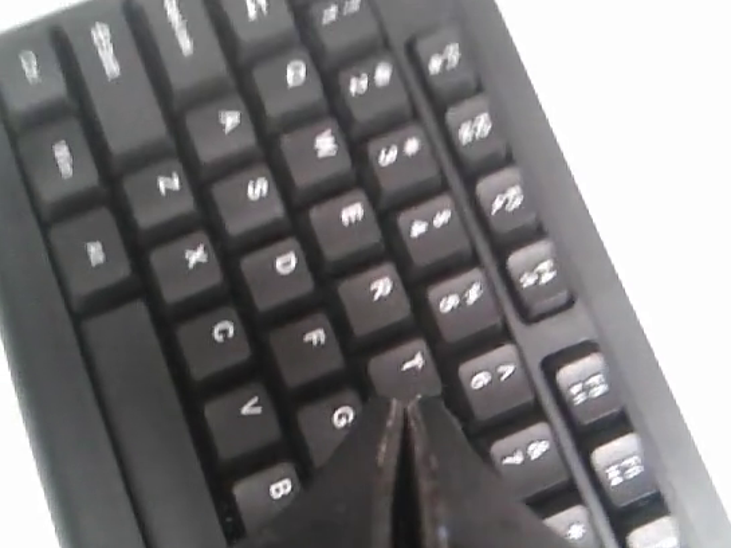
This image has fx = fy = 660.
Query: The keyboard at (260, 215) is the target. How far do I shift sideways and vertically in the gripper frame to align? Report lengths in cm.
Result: Left 3.2 cm, up 3.8 cm.
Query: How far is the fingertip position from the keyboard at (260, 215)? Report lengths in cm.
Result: 6.9 cm.
